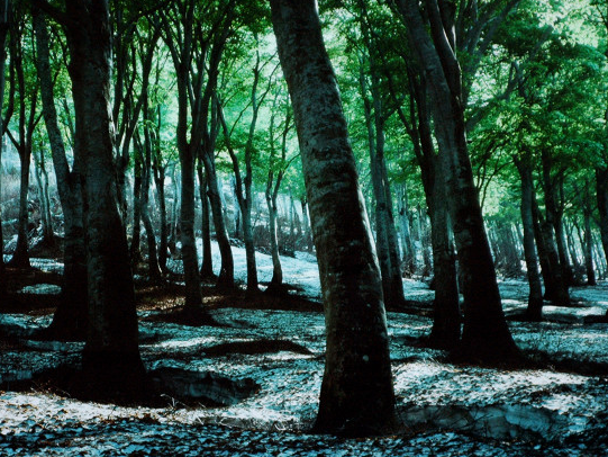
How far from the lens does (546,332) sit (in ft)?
34.7

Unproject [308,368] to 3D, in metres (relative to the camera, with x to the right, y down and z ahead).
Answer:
(0.06, 2.00, 6.33)

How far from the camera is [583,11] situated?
1118 cm

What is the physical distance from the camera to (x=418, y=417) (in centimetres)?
440

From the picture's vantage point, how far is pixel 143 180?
724 inches

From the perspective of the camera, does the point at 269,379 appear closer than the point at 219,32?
Yes

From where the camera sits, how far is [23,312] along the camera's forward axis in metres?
11.5

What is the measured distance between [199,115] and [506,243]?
40.2 metres

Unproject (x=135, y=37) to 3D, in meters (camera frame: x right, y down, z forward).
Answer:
(-5.46, -6.16, 14.19)

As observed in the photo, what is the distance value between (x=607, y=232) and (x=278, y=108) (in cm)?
1411

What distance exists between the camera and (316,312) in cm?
1518

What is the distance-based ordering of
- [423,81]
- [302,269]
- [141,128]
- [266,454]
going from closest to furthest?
[266,454] → [423,81] → [141,128] → [302,269]

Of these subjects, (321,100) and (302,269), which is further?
(302,269)

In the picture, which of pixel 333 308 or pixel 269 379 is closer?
pixel 333 308

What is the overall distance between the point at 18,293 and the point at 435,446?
14.5m

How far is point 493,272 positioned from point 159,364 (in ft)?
17.3

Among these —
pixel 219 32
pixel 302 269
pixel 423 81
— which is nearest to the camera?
pixel 423 81

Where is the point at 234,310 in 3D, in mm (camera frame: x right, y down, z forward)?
(-2208, 2577, 13908)

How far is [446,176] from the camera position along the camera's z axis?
23.8ft

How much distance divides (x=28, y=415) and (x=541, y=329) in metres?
11.5

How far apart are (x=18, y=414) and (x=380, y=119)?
14002 mm

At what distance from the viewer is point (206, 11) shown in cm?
1245

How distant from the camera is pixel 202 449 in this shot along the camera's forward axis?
304 cm
